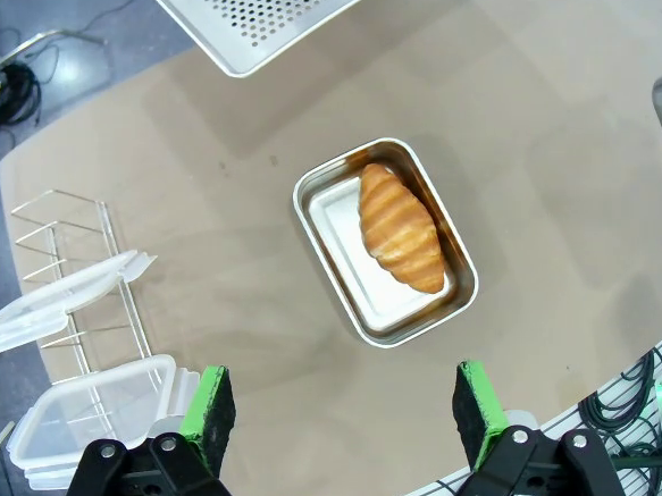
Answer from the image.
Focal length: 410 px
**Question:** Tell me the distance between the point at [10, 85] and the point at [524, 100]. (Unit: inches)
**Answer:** 82.0

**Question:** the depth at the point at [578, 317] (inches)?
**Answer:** 16.8

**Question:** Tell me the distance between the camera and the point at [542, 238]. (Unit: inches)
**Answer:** 17.1

